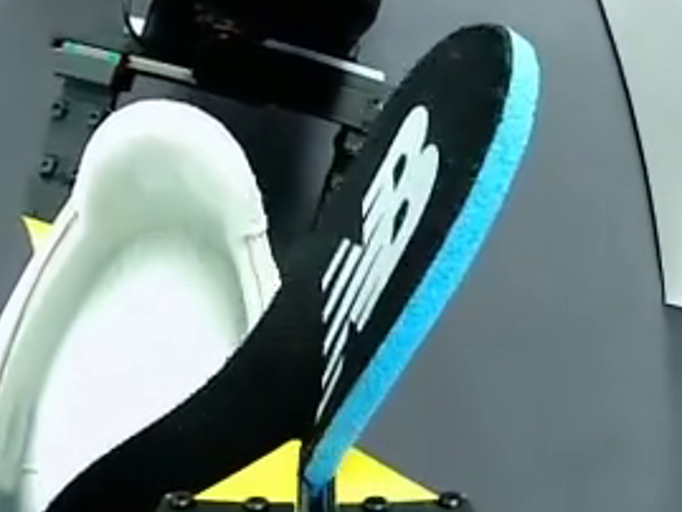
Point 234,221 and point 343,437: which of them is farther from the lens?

point 234,221

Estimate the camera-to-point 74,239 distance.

0.135 m

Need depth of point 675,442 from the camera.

0.237 m

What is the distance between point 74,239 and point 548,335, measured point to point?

0.213 m

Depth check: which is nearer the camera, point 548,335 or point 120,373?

point 120,373

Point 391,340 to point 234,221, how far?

0.064 m

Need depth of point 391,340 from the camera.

0.087 m

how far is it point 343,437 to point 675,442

0.243 m

